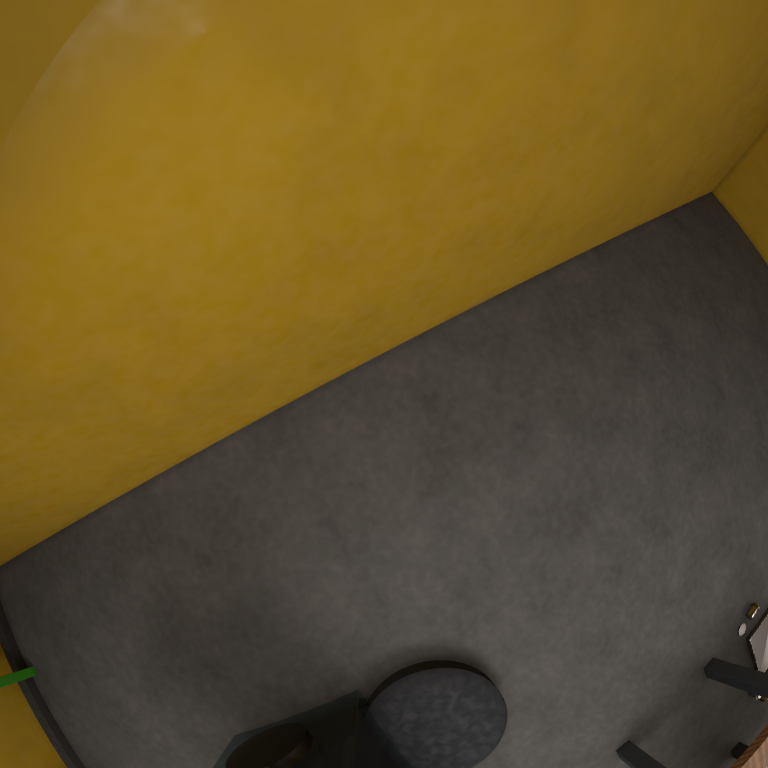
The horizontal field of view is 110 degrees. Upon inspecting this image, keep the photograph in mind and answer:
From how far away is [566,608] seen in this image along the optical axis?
1.611 meters

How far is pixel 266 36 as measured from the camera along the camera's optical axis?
16.84 inches

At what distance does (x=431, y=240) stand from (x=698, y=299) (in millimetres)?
2313

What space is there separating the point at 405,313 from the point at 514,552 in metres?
1.220

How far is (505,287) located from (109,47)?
2062mm

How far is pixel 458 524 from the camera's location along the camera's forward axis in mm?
1744

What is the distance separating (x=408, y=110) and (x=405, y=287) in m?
0.798

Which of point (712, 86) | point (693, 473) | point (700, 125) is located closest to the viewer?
point (712, 86)

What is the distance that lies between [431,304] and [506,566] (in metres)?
1.272

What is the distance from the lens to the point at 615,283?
2.194 m

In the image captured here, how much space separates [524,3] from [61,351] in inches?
51.13

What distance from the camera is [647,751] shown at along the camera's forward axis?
1272mm

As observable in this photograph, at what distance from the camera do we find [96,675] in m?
1.376

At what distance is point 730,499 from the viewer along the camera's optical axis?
1770 millimetres

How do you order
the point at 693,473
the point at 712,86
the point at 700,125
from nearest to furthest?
1. the point at 712,86
2. the point at 700,125
3. the point at 693,473

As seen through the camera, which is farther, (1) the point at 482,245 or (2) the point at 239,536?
(2) the point at 239,536

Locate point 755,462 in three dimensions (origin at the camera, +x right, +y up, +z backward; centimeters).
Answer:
(253.0, -53.5, -184.2)

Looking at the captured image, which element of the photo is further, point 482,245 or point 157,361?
point 482,245

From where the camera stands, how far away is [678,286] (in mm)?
2227

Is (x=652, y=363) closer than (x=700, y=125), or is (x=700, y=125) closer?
(x=700, y=125)

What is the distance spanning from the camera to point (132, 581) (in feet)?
5.190

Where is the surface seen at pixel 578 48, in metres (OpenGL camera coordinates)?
(0.500, 0.862, -0.680)

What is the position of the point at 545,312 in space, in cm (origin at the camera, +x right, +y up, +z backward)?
(91.1, 40.3, -210.1)
